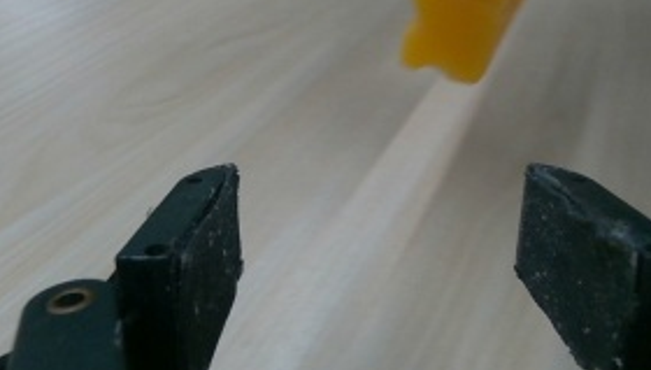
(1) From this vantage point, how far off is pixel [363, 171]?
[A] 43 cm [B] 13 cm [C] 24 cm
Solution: [C] 24 cm
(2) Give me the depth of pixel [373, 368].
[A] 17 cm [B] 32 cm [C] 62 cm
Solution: [A] 17 cm
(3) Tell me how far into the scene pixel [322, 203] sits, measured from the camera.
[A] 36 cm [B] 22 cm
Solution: [B] 22 cm
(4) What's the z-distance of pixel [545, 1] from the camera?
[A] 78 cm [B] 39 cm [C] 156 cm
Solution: [B] 39 cm
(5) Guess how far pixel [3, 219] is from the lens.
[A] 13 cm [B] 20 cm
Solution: [B] 20 cm
